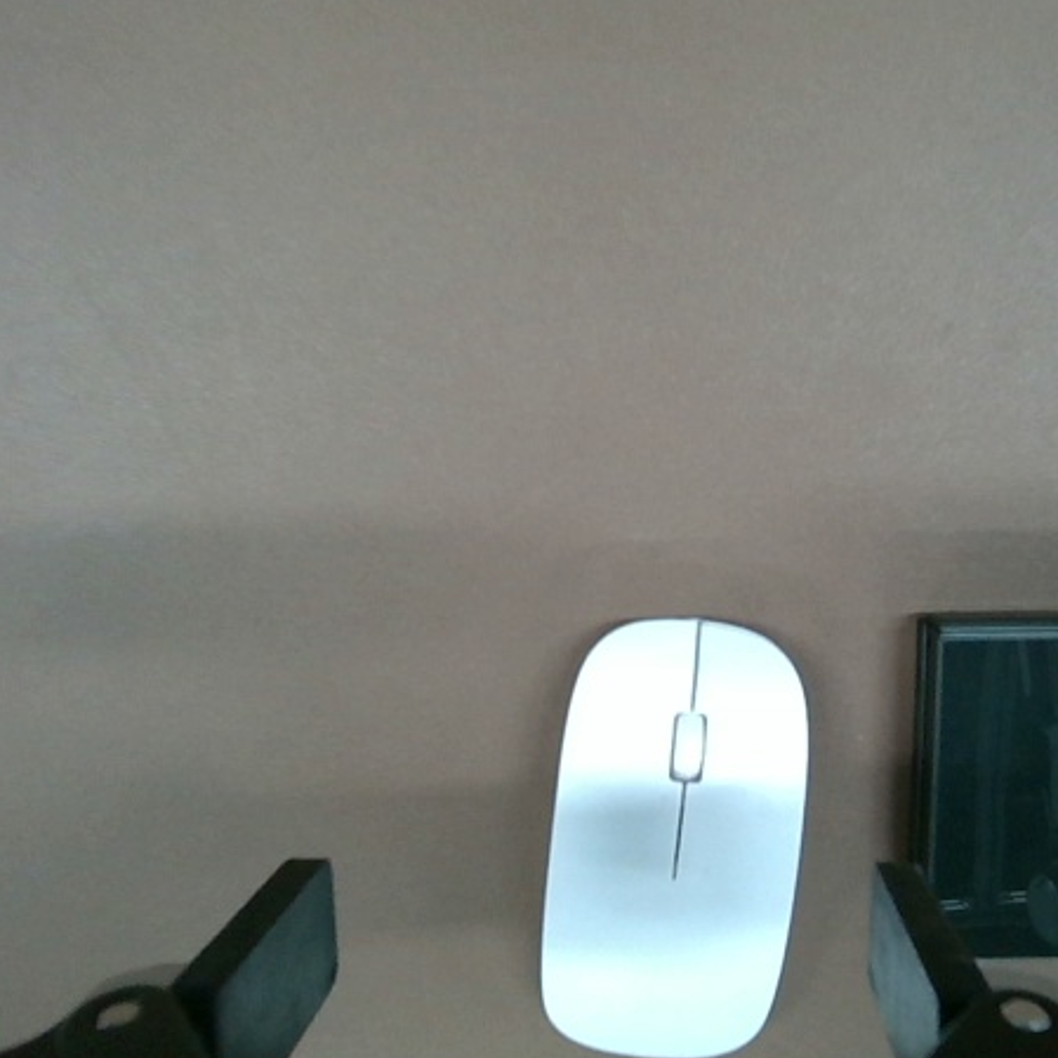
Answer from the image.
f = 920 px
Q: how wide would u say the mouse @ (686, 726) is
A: Just about 5.6 cm.
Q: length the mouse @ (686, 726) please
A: I'd guess 10.6 cm.
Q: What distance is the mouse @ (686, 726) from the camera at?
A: 20.1 cm, roughly.
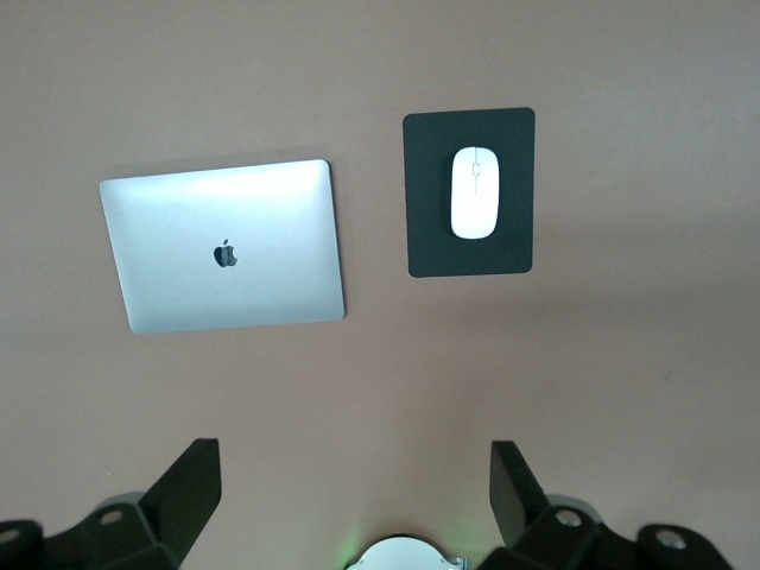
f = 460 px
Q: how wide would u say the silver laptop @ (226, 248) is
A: Just about 21.0 cm.
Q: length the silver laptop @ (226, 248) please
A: I'd guess 30.4 cm.
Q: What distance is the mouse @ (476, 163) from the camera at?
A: 56.1 cm, roughly.
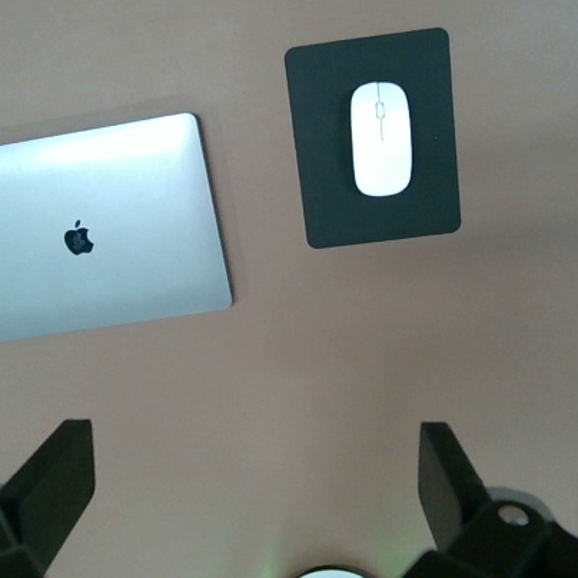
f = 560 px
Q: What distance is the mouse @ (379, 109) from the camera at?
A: 54.1 cm, roughly.
